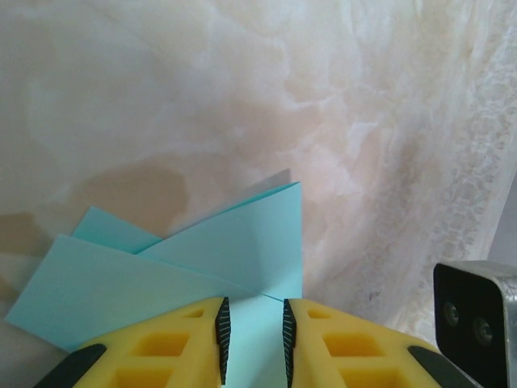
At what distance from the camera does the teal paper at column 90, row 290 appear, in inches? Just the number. 2.6
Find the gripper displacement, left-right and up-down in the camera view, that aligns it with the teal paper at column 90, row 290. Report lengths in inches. left: 1.3, up: 1.0
